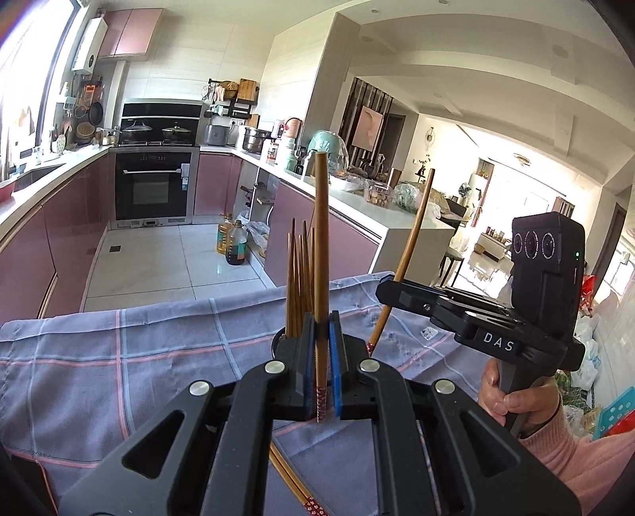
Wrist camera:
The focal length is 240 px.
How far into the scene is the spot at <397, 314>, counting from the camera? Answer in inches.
19 inches
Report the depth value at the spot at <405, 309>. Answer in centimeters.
16 centimeters
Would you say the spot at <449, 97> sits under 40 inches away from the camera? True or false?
False
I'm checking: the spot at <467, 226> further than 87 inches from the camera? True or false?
True
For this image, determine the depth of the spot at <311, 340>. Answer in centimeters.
10 centimeters
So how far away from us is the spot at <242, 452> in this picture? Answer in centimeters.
4 centimeters
